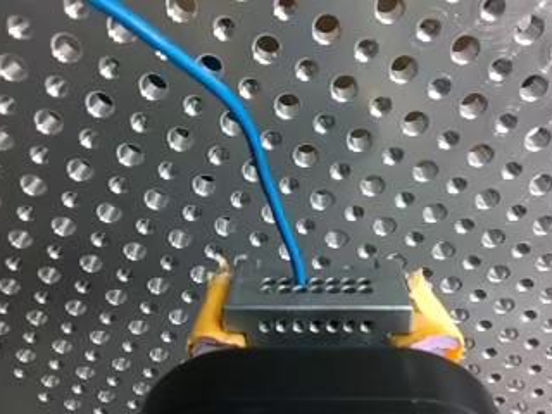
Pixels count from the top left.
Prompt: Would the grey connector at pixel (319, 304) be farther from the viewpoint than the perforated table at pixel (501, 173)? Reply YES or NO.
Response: NO

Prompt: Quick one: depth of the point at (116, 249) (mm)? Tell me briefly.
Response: That's 217 mm.

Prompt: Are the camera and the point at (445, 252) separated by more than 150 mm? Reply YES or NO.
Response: YES

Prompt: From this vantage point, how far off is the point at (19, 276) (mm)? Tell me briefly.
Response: 226 mm.

